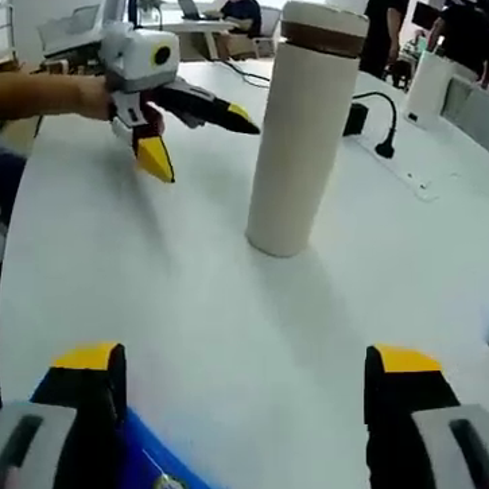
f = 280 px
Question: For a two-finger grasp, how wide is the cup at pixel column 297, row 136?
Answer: 6.0 cm.

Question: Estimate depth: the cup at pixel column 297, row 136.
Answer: 19.5 cm.

